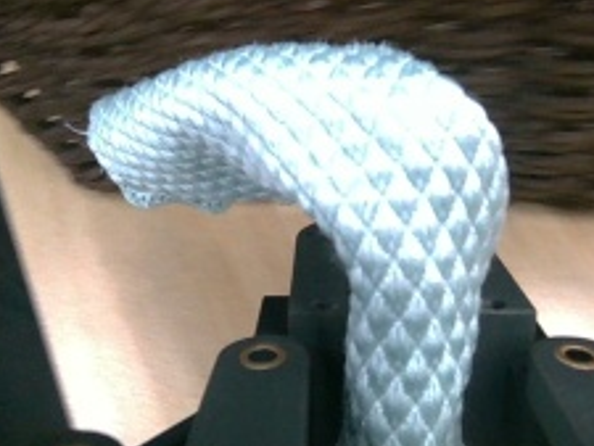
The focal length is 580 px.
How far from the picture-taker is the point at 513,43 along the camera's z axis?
11.5cm

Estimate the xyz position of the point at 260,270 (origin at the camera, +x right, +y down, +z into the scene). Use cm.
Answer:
(-1.1, 1.5, 17.6)

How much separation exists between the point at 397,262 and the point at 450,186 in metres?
0.01

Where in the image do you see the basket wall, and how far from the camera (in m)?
(513, 35), 0.113 m

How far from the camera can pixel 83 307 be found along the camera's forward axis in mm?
180

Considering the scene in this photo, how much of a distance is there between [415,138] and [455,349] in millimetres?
26

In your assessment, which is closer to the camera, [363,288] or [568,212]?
[363,288]

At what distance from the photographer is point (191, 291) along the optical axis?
0.581 ft

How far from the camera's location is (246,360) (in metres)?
0.07

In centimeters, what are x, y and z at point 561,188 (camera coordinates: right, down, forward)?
(7.6, -1.0, 16.0)

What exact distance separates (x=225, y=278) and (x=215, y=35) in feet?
0.26

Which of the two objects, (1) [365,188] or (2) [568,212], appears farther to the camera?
(2) [568,212]

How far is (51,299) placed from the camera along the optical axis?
0.599ft

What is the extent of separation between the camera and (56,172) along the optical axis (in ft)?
0.66

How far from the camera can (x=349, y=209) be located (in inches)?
2.66

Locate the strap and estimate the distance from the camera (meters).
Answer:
(370, 193), 0.067 meters

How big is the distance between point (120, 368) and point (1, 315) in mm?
128

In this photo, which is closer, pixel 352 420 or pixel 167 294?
pixel 352 420

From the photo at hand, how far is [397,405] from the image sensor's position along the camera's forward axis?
0.228 feet
